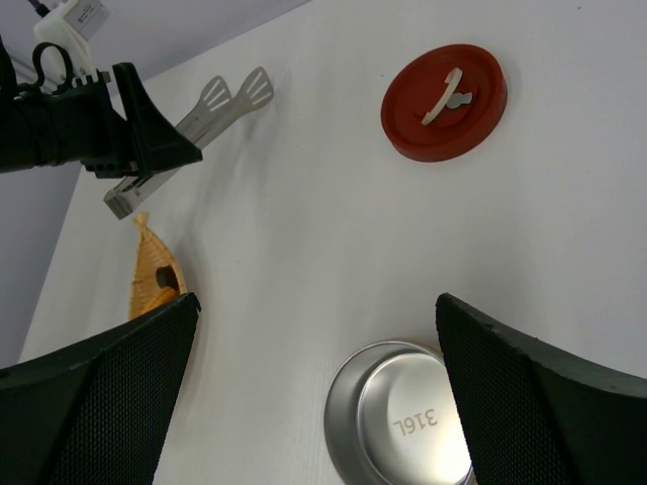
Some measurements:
Along the viewing direction, how far away is the spot at (289, 419)?
A. 30 inches B. 15 inches
Answer: B.
How far does the lunch box near (376, 403) lie from the point of view of this shot?
A. 24 inches B. 46 inches C. 12 inches
Answer: C.
How far away does the spot at (419, 375) sit from the point where this was shot?
A. 8 inches B. 12 inches
Answer: B.
how far between the lunch box near (376, 403) and the spot at (258, 127)
A. 49 inches B. 33 inches C. 15 inches D. 22 inches
Answer: C.
whats closer to the camera the spot at (82, 270) or the spot at (258, 127)
A. the spot at (82, 270) B. the spot at (258, 127)
Answer: B.
From the camera, how far is the spot at (221, 291)?
A. 19 inches B. 10 inches C. 5 inches
Answer: A.
Depth comparison between the spot at (71, 80) and the spot at (256, 23): which is farther?
A. the spot at (71, 80) B. the spot at (256, 23)
Answer: B.
